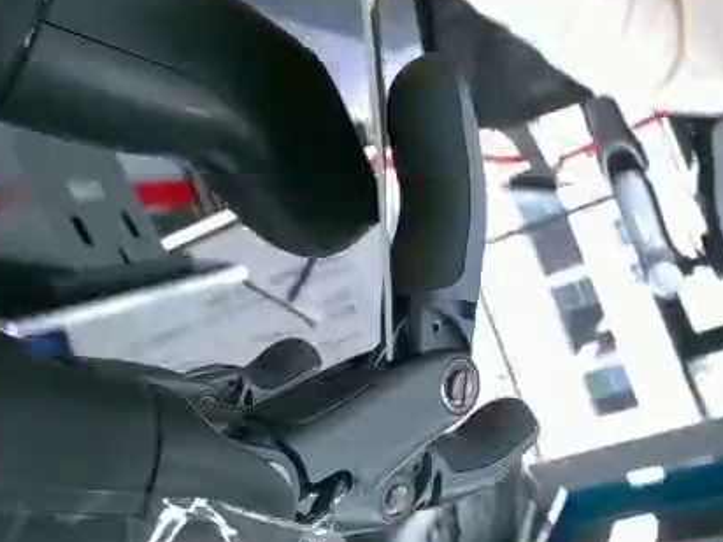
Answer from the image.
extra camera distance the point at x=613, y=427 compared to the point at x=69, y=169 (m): 3.37
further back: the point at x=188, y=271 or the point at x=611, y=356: point at x=611, y=356
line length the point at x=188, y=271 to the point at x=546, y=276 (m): 3.68
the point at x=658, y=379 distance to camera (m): 4.40
